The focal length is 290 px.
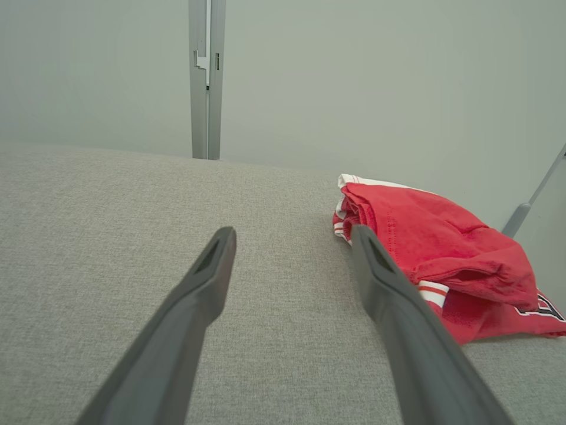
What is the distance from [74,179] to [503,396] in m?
0.477

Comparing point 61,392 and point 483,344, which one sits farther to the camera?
point 483,344

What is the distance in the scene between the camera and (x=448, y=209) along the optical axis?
0.961 ft

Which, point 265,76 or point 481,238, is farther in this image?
point 265,76

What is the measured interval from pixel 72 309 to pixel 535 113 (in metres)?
0.950

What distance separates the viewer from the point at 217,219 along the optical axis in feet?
1.063

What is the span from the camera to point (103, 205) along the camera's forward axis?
31.3 centimetres

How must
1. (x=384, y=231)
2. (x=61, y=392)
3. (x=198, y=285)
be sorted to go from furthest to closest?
(x=384, y=231)
(x=61, y=392)
(x=198, y=285)

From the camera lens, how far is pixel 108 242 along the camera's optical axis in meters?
0.267

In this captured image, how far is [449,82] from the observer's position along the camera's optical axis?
649 mm

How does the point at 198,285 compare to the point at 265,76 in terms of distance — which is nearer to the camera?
the point at 198,285

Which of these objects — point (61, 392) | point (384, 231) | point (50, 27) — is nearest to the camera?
point (61, 392)

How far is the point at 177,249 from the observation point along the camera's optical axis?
0.275 metres

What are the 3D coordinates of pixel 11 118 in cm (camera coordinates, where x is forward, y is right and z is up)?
(65.9, -64.4, 22.2)

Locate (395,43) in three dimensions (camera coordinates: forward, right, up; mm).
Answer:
(610, 241, 361)

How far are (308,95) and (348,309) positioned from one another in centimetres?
53.2

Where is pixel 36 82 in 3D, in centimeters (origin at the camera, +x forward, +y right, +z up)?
(62.1, -55.0, 28.9)

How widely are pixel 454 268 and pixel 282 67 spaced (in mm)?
558

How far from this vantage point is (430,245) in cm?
24.3

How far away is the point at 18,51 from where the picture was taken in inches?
23.20

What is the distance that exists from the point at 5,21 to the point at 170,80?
35.4cm

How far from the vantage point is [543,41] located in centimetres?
60.6

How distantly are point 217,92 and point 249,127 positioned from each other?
105mm
